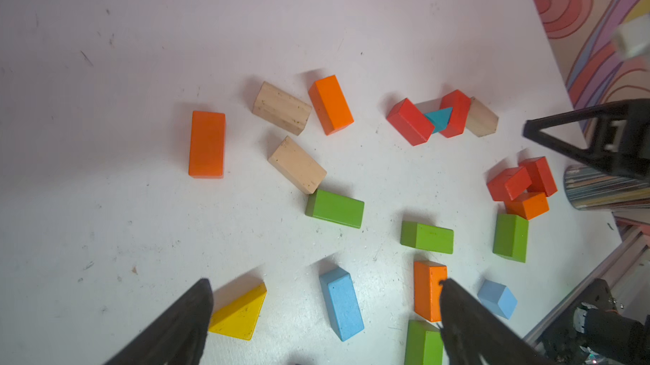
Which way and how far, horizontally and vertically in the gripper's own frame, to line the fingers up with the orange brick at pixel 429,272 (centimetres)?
right 13.2 cm / down 16.5 cm
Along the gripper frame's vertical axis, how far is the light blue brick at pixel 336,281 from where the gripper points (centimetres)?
down 13.8 cm
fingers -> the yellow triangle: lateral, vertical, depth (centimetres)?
left 8.0 cm / down 13.4 cm / forward 6.9 cm
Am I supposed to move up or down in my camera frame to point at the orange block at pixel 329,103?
up
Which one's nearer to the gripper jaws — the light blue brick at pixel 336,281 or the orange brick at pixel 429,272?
the light blue brick
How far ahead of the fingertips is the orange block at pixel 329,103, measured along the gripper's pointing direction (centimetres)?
22.1 cm
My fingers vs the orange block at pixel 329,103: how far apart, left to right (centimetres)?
right 0.9 cm
